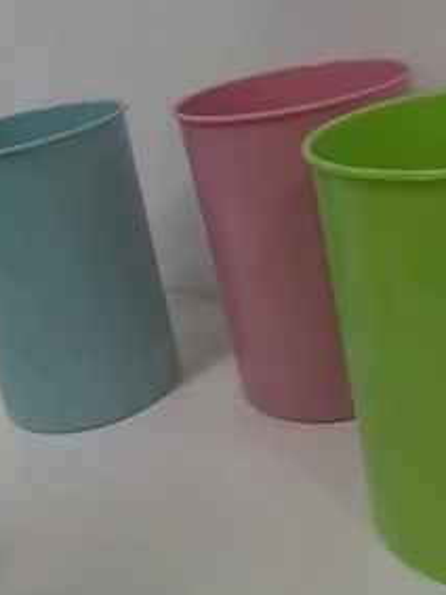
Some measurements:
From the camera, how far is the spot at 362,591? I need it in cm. 43 centimeters
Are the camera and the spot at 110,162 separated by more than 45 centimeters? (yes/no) Yes
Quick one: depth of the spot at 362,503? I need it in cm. 49 centimeters
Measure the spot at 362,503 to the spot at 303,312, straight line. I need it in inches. 5 inches
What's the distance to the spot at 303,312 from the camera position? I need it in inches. 21 inches
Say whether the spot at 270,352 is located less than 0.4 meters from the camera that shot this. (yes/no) No
